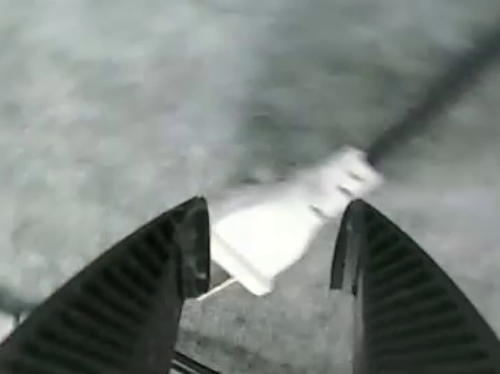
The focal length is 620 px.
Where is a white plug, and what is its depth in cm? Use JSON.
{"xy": [267, 225], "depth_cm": 13.7}
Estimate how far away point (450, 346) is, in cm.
8.9
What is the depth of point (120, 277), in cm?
10.5
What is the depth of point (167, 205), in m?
0.145
